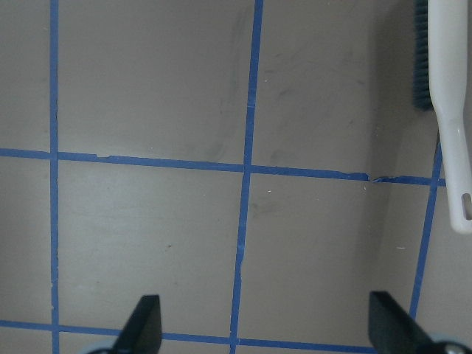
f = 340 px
Please state the horizontal and vertical adjustment that aligns the gripper's axis with the white brush handle seen at column 446, row 14. Say it as you would aloud.
right: twenty centimetres, up: twenty-one centimetres
From the tips of the fingers, how far forward along the approach axis is the white brush handle seen at column 446, row 14? Say it as you would aloud.
twenty-one centimetres
